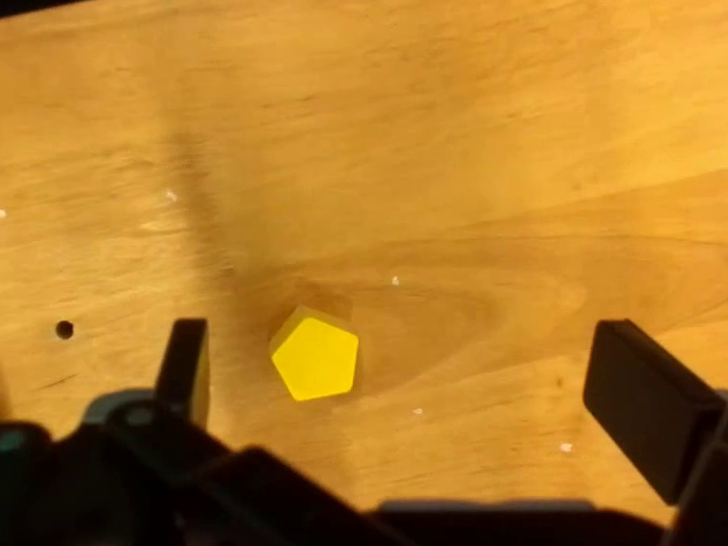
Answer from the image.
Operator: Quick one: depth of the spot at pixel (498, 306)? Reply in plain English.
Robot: The spot at pixel (498, 306) has a depth from the camera of 0.381 metres.
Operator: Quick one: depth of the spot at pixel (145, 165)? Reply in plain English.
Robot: The spot at pixel (145, 165) has a depth from the camera of 0.351 metres.
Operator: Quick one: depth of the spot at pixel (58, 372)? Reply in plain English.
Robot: The spot at pixel (58, 372) has a depth from the camera of 0.351 metres.
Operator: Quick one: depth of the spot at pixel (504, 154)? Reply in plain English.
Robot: The spot at pixel (504, 154) has a depth from the camera of 0.377 metres.
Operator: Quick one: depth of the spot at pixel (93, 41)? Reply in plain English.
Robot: The spot at pixel (93, 41) has a depth from the camera of 0.344 metres.
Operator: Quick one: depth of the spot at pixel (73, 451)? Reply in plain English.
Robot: The spot at pixel (73, 451) has a depth from the camera of 0.106 metres.
